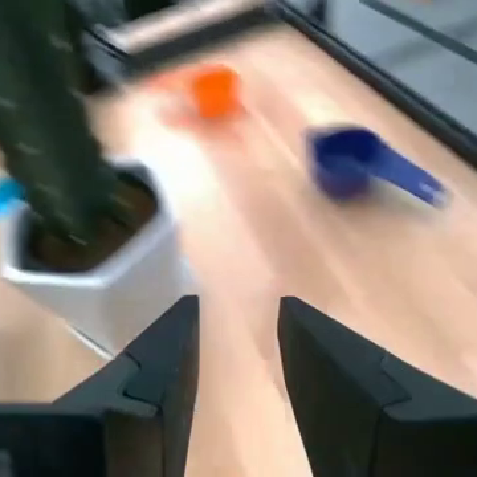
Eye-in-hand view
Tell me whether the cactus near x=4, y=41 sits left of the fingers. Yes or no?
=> Yes
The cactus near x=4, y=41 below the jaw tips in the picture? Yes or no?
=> No
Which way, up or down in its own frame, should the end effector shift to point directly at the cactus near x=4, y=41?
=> up
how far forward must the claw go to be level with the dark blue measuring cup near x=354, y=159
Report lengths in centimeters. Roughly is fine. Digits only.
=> 37
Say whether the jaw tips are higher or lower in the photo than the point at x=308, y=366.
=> Higher
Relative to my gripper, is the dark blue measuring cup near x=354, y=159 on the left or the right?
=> right
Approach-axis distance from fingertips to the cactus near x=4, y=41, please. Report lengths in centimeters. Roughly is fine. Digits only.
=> 12
